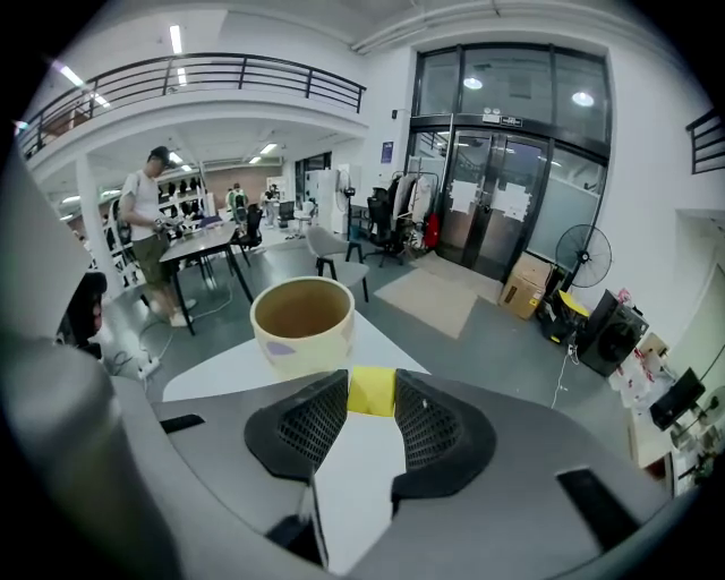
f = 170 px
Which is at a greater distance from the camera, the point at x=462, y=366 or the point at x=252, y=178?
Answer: the point at x=252, y=178
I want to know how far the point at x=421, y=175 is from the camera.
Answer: 2.68 m
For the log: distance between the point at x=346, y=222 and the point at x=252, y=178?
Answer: 3.68 m
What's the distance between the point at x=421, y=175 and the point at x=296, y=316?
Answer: 3.30 m
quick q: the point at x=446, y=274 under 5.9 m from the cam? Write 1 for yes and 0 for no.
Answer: 1
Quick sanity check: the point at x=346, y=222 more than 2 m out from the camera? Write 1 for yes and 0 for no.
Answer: 1
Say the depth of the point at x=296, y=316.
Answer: 0.38 m
